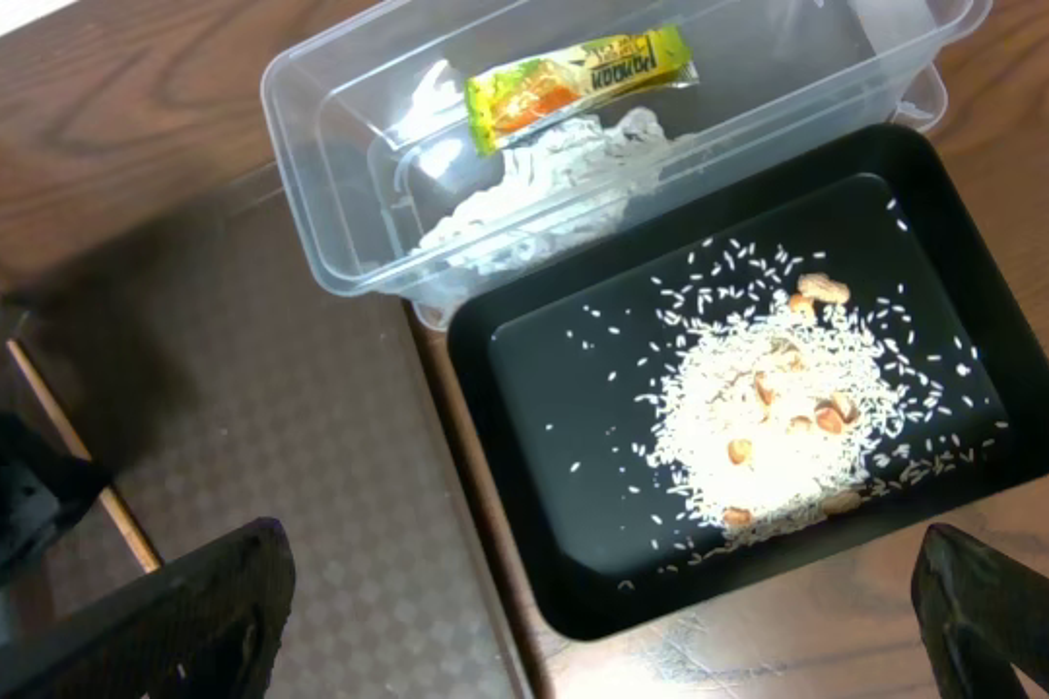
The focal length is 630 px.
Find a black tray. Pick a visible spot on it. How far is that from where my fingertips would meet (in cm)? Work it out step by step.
Where the fingertips would meet: pixel (593, 578), depth ~ 9.5 cm
Black tray: pixel (836, 202), depth ~ 35.6 cm
Ahead = object depth - fingertip depth = 35.6 - 9.5 = 26.1 cm
Right of the fingertips ~ 13.7 cm
Down from the fingertips ~ -11.6 cm
Distance = sqrt(ahead**2 + right**2 + down**2) = sqrt(26.1**2 + 13.7**2 + (-11.6)**2) = 31.7 cm
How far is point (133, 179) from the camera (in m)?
0.437
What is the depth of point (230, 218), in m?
0.418
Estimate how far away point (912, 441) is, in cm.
33.1
